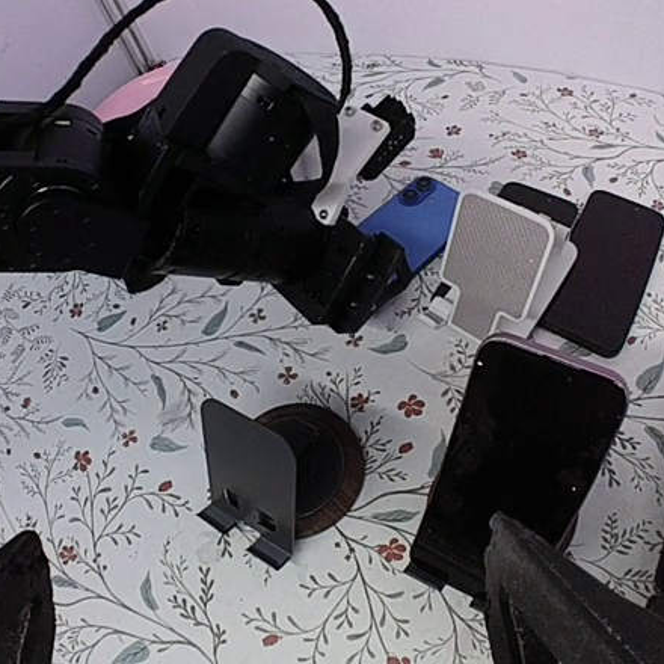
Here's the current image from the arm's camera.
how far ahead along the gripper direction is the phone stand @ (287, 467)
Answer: 12.9 cm
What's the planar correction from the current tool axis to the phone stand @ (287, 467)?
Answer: 1.2 cm right; 9.7 cm down
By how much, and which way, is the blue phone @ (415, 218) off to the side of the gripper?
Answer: 12.8 cm right
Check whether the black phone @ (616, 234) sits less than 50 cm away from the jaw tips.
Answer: yes
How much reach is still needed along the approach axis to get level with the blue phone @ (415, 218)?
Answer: 33.6 cm
